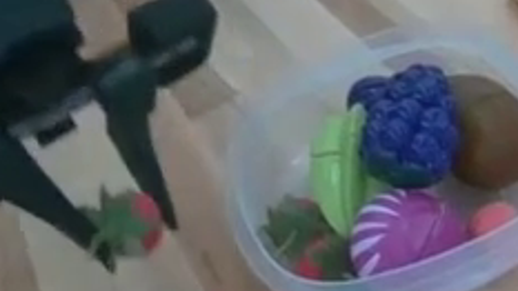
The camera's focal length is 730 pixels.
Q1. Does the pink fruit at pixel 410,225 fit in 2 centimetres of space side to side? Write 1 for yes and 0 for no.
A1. 0

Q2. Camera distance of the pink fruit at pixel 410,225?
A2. 12.9 inches

